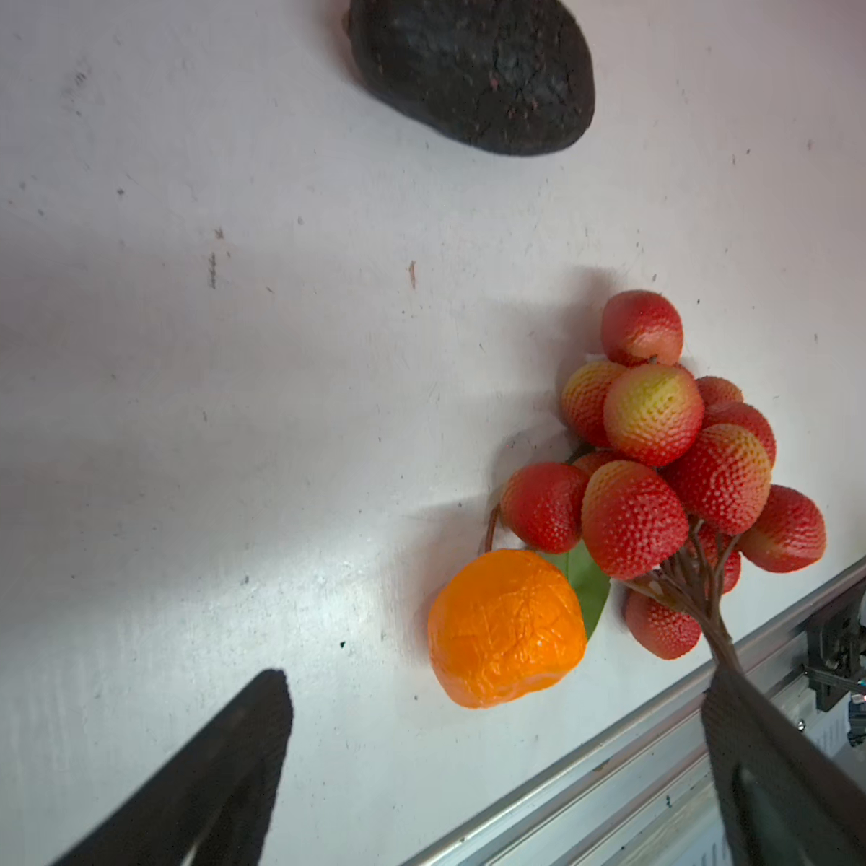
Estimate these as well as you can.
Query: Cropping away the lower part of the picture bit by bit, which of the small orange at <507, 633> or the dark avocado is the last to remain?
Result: The dark avocado.
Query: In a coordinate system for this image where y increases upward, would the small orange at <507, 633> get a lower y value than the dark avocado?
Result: Yes.
